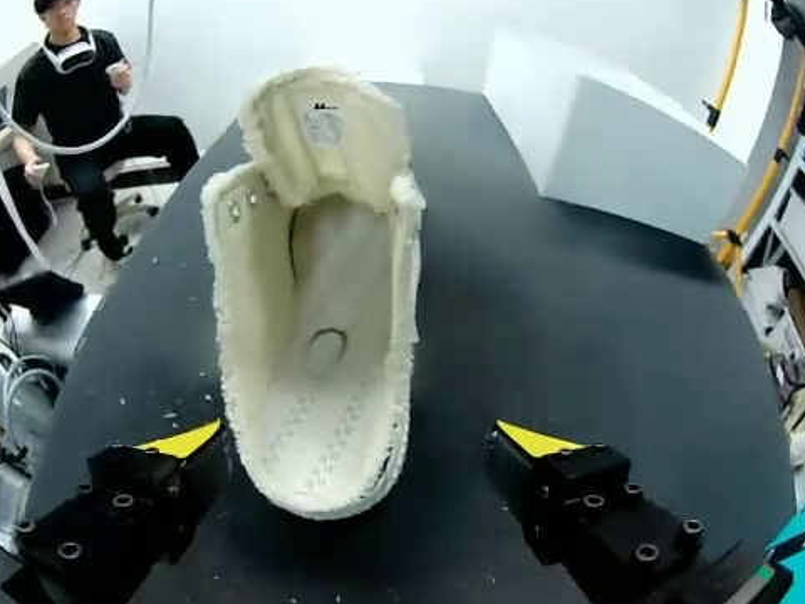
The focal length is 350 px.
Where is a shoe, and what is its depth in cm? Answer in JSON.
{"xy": [339, 443], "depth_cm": 15.9}
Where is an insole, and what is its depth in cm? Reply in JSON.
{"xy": [329, 393], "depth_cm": 17.8}
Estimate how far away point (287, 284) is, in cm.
20.7
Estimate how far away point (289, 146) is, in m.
0.171
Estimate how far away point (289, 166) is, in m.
0.175
